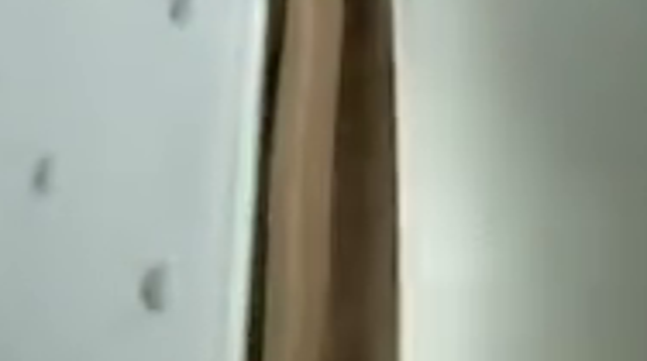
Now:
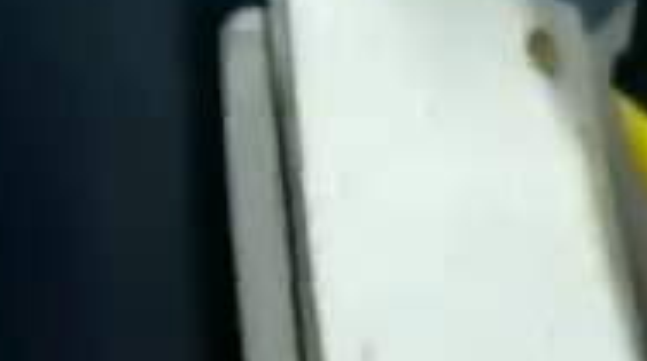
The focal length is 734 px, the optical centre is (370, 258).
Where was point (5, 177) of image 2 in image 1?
out of view
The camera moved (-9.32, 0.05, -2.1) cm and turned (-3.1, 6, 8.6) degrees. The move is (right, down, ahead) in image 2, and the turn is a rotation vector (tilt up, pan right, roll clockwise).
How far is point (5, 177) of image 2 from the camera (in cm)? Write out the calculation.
Match in image 1: out of view, so can't triangulate
Depth by eye: about 17.9 cm
